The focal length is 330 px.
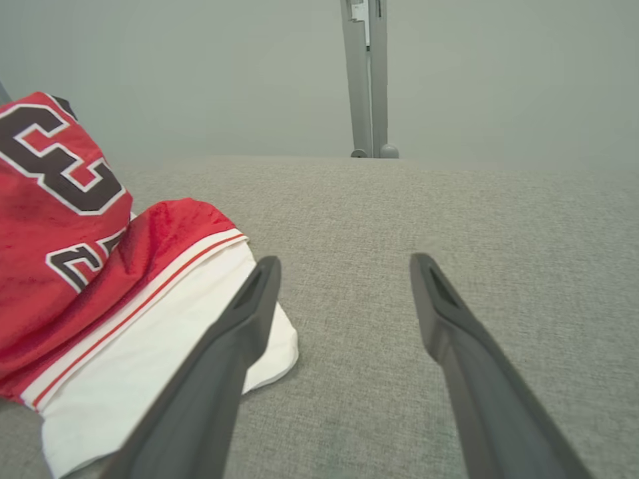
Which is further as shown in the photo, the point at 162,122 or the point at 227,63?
the point at 162,122

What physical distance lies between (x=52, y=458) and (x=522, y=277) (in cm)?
28.3

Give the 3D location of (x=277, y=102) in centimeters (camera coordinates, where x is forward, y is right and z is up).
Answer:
(67.5, -8.3, 27.9)

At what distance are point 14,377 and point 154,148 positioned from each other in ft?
2.56

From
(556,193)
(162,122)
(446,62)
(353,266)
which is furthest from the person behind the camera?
(162,122)

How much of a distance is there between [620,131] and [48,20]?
115.4 centimetres

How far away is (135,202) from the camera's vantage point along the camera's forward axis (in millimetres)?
357

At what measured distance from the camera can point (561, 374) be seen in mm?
157

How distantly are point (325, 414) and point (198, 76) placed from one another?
0.73 metres

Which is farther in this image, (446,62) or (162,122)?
(162,122)

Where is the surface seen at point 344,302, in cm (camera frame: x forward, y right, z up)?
(21.0, 1.6, -4.1)

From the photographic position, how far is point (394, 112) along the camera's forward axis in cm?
62.6

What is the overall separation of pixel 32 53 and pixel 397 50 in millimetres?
865

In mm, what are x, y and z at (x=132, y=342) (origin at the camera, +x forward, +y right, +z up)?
(208, -116, -65)

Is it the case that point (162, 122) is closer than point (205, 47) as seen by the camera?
No

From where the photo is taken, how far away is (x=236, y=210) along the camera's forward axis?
1.023 ft

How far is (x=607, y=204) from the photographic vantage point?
0.832 feet

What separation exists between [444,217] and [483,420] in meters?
0.22

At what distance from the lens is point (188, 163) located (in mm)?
429

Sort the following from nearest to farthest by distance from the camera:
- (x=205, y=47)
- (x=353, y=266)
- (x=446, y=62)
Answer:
(x=353, y=266), (x=446, y=62), (x=205, y=47)

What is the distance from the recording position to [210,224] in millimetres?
267

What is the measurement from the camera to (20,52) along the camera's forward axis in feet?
2.61

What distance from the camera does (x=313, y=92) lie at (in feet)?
2.10
